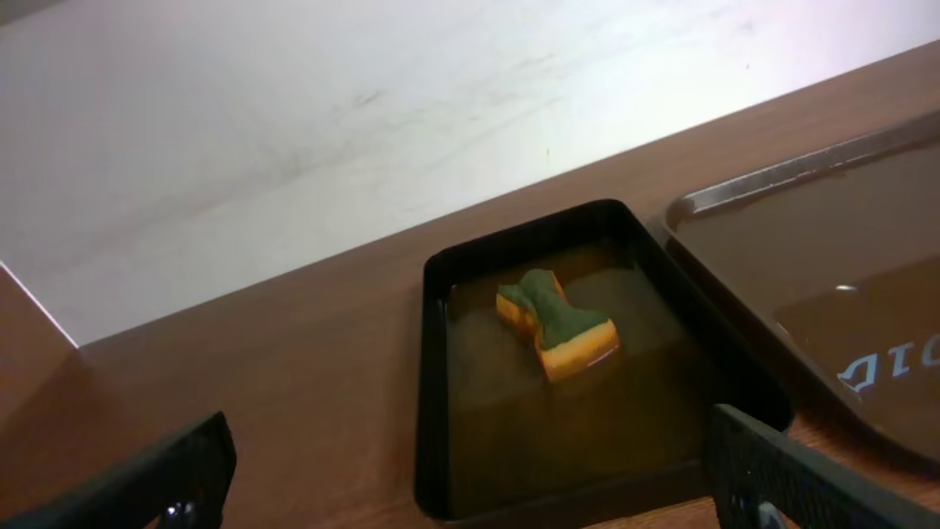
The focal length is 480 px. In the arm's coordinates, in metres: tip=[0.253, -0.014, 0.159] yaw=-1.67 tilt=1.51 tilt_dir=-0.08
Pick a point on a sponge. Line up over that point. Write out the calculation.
Sponge: pixel (573, 332)
Going straight down, the gripper lands: below the picture
Gap right in the picture ≈ 0.026 m
Gap up in the picture ≈ 0.190 m
Picture right, in the arm's axes = (cos(yaw), sin(yaw)) = (cos(-1.67), sin(-1.67)) = (-0.099, -0.995)
Picture up, in the arm's axes = (-sin(yaw), cos(yaw)) = (0.995, -0.099)
Move = gap right × picture right + gap up × picture up = 0.026 × (-0.099, -0.995) + 0.190 × (0.995, -0.099) = (0.186, -0.045) m
Target = tip + move = (0.253, -0.014) + (0.186, -0.045) = (0.439, -0.059) m
Distance to move = √(0.186² + (-0.045)²) = 0.191 m
Lined up to begin with (within 0.02 m)? 0.191 ≥ 0.02, so no
